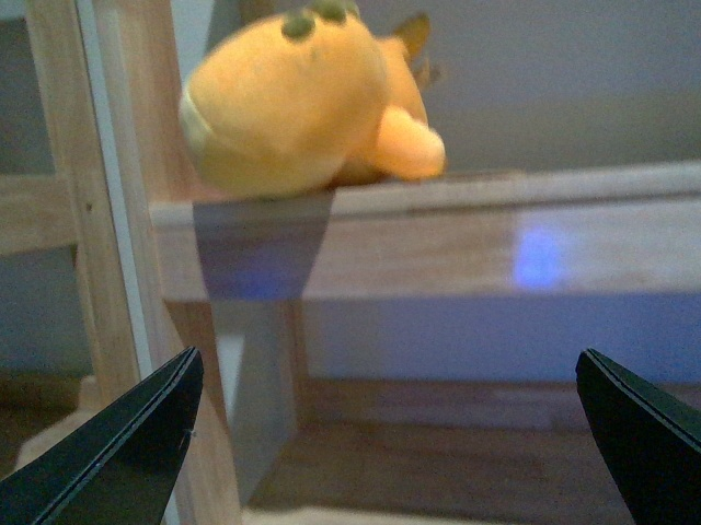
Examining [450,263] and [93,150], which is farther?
[93,150]

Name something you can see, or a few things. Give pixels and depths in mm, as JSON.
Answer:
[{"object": "wooden shelf", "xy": [460, 234], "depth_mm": 257}, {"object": "orange-yellow plush toy", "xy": [297, 104], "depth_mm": 222}]

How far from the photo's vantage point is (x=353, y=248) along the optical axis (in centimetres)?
27.2

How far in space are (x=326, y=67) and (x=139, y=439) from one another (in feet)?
0.66

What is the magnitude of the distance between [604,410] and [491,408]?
1.686 feet

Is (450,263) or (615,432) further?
(450,263)

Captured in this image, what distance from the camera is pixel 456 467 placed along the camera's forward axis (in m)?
0.50

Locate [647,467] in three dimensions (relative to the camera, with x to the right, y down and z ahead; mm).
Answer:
(55, 37, 79)

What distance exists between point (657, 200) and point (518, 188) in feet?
0.23

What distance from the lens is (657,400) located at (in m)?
0.08

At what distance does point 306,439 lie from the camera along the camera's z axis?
58.2 centimetres

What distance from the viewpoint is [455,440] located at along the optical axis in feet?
1.81

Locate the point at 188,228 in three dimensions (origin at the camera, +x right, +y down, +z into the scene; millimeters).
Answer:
(-110, -27, 297)

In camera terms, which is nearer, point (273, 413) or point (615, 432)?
point (615, 432)

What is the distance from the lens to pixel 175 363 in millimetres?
92

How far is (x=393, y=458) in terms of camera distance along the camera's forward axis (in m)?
0.53

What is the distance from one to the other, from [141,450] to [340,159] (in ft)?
0.70

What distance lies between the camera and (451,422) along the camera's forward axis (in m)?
0.58
